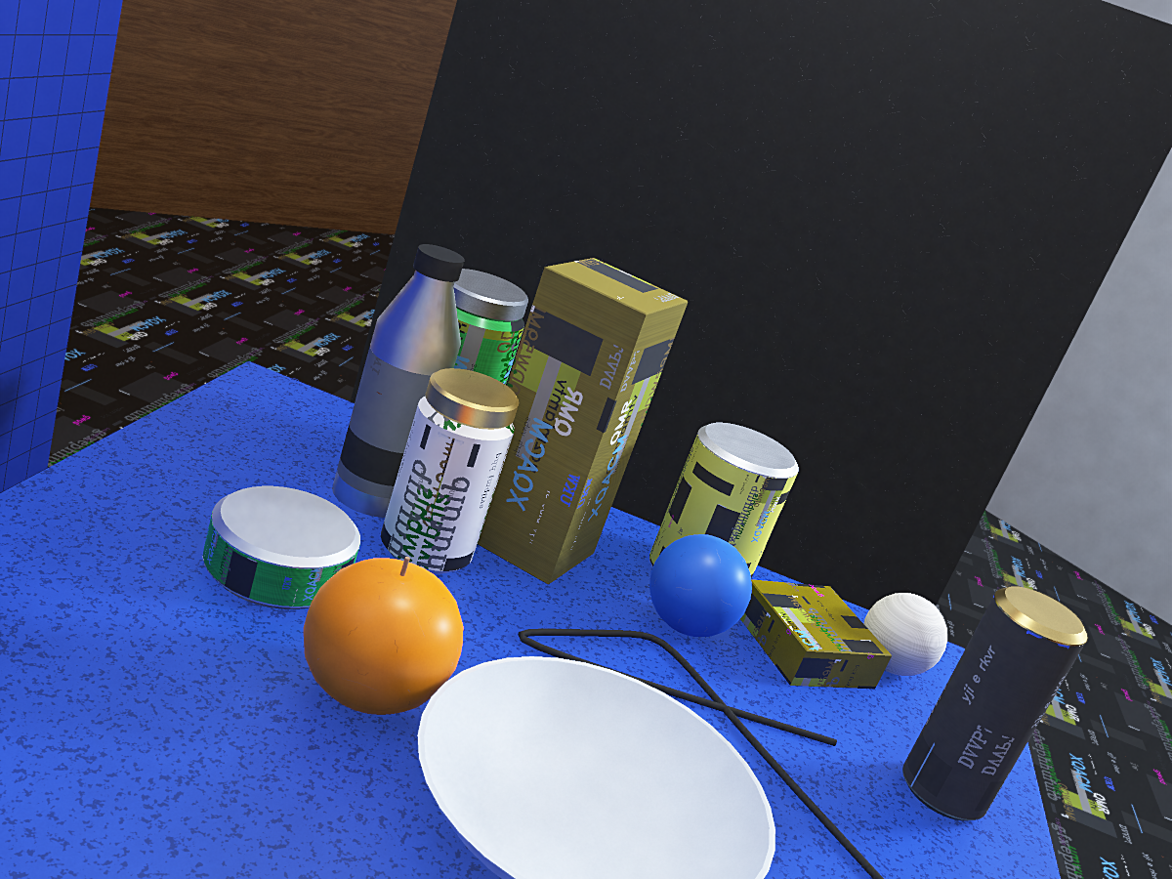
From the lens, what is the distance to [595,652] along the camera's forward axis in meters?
0.718

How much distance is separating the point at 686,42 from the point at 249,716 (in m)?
0.772

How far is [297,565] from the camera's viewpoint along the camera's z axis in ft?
2.103

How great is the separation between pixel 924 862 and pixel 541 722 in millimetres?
223

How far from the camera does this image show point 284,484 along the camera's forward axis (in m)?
0.781

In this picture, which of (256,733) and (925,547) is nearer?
(256,733)

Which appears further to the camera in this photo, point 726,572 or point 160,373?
point 160,373

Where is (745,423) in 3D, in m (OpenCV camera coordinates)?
(0.163, -0.016, 1.198)

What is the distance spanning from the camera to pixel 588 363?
0.724 m

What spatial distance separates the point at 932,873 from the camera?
0.629m

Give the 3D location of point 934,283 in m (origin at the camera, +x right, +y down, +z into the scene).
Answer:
(0.331, -0.148, 1.114)

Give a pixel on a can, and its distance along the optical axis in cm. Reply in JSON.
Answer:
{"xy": [277, 545], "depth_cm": 64.7}

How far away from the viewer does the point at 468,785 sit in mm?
561

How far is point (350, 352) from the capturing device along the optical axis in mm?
3570

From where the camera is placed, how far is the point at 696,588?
2.412 ft

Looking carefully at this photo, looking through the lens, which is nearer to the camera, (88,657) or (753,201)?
(88,657)

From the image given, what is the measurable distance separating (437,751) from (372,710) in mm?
46

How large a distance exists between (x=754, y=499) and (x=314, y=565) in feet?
0.980

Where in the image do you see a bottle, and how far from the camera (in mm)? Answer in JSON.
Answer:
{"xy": [398, 379], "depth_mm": 742}
